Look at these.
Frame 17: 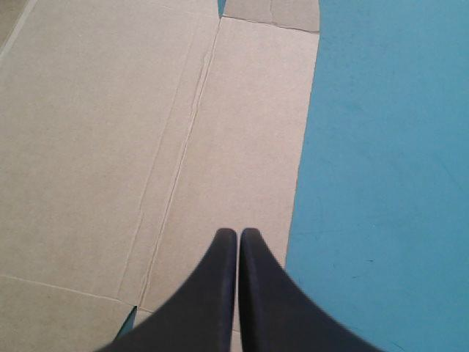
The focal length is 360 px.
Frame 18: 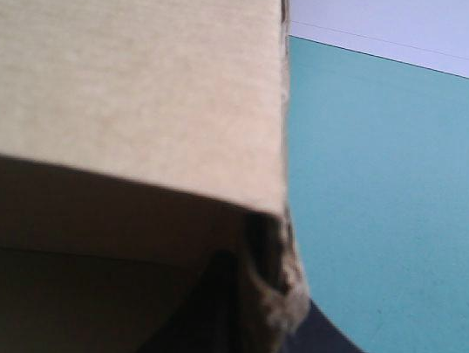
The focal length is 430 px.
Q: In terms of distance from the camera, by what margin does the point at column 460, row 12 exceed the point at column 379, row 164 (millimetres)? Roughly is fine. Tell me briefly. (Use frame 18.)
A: My estimate is 205 millimetres.
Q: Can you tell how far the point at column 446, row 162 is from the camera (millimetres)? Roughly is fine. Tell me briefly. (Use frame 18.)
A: Looks like 361 millimetres.
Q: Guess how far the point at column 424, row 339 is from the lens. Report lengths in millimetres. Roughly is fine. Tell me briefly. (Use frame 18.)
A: Somewhere near 258 millimetres.
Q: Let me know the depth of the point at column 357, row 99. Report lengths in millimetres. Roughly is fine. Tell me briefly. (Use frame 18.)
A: Depth: 408 millimetres.
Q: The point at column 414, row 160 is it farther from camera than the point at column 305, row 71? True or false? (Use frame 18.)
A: false
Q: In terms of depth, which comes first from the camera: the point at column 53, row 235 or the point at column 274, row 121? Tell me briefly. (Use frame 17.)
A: The point at column 53, row 235 is nearer.
